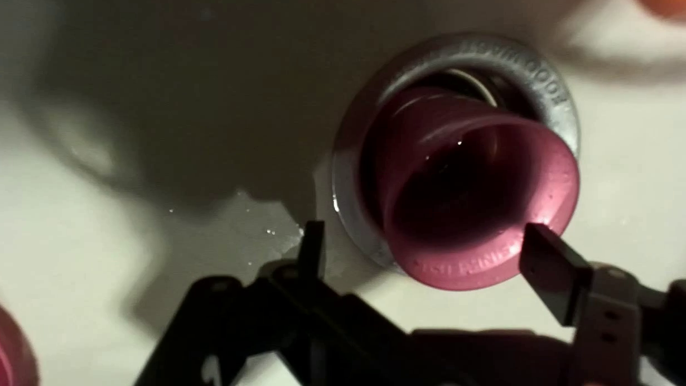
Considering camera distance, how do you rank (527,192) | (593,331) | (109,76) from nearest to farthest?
(593,331), (109,76), (527,192)

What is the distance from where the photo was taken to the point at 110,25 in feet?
0.453

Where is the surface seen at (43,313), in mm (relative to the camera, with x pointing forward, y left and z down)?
(171, 125, 50)

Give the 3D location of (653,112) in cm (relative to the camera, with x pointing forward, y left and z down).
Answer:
(18.0, -13.6, -3.5)

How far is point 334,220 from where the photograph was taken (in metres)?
0.178

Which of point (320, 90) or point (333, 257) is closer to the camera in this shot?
point (320, 90)

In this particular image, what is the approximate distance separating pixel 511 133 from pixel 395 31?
0.197 feet

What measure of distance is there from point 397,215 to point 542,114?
0.242 feet

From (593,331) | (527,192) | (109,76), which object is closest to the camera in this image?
(593,331)

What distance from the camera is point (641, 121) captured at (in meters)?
0.181

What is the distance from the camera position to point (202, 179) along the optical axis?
0.162 m

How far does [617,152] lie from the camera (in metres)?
0.185

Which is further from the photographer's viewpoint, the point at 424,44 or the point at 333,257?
the point at 333,257

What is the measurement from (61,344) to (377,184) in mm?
153

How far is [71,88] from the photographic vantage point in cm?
14.3

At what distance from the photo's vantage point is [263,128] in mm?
158

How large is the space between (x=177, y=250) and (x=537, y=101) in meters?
0.162

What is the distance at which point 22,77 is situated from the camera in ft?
0.457

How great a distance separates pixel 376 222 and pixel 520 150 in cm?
6.6

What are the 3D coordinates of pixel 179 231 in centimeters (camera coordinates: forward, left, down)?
(16.8, 6.7, 1.6)

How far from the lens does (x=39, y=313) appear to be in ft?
0.561

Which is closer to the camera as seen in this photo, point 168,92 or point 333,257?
point 168,92

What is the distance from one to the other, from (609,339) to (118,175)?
0.162m
